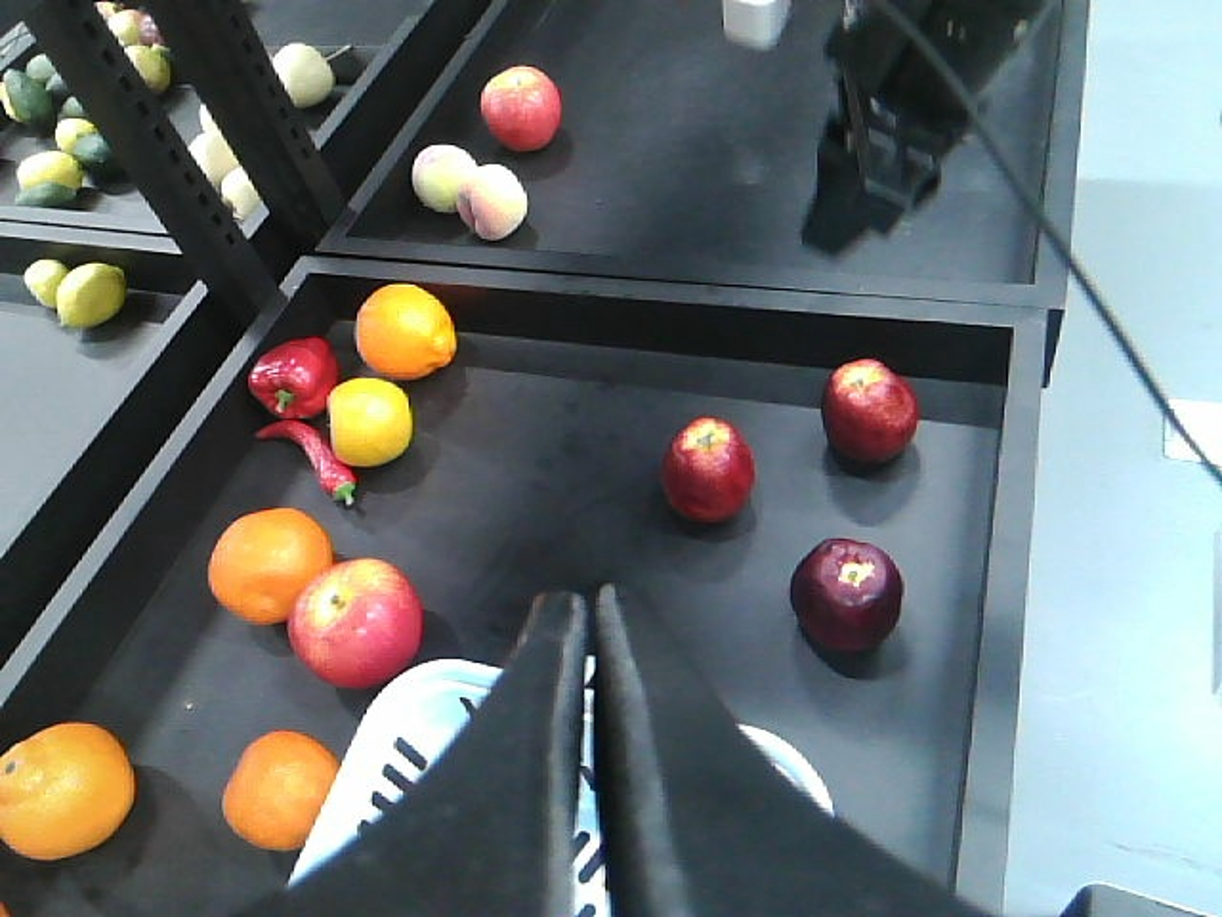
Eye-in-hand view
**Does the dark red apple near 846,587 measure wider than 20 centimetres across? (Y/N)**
N

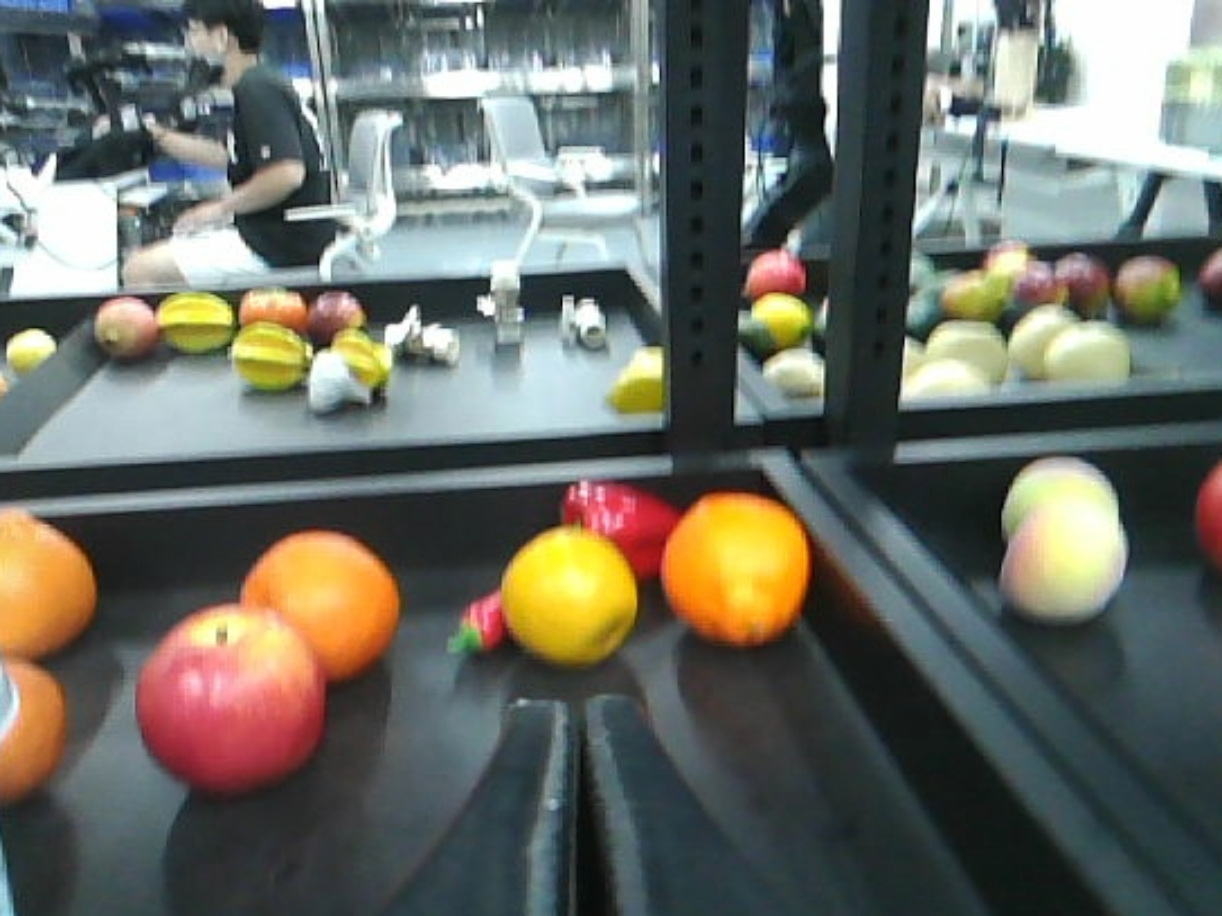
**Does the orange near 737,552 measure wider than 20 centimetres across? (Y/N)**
N

